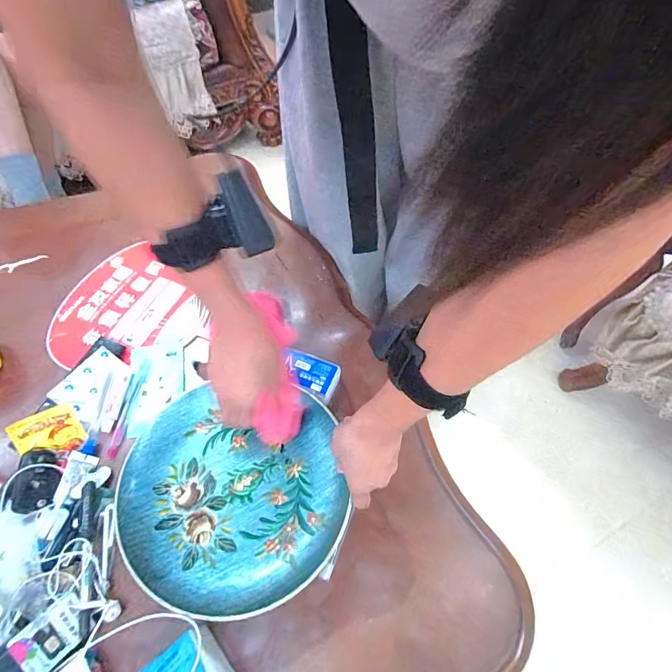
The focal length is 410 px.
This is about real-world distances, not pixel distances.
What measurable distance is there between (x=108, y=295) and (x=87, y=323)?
5.3 centimetres

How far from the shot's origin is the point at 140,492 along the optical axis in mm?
427

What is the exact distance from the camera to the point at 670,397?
31.86 inches

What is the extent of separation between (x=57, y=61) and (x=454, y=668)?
546 millimetres

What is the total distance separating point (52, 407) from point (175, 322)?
0.173 metres

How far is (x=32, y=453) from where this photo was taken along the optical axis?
0.438m

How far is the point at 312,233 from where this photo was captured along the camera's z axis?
2.070 feet

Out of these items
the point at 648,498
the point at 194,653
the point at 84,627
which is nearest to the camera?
the point at 194,653

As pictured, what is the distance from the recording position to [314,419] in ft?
1.544

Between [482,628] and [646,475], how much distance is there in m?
0.785

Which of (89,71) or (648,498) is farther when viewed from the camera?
(648,498)

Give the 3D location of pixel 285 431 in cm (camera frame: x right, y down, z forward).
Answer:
(-5.5, 10.4, 44.3)

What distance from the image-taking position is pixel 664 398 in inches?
32.24

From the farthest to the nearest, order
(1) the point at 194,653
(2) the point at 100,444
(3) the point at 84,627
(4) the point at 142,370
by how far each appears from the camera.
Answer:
(4) the point at 142,370, (2) the point at 100,444, (3) the point at 84,627, (1) the point at 194,653

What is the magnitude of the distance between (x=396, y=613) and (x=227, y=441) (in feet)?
0.805

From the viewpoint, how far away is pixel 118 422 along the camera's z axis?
48.4 centimetres

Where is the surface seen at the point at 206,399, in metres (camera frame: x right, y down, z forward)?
(-0.156, 0.076, 0.488)

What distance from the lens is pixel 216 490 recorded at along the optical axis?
1.441 ft

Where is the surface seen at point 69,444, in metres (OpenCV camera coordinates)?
(-0.300, 0.123, 0.459)

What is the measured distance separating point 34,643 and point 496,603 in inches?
16.55

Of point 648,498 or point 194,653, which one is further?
point 648,498

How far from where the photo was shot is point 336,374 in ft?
1.646

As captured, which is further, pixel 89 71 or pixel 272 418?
pixel 272 418
